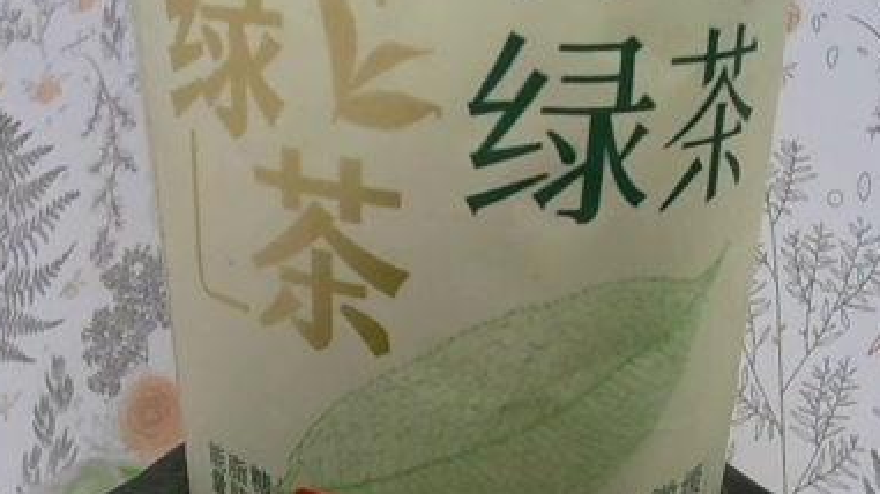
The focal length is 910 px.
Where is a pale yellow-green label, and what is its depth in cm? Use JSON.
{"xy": [458, 8], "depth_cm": 6.2}
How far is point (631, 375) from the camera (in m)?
0.077
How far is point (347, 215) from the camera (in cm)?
6.9
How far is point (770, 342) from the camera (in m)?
0.355
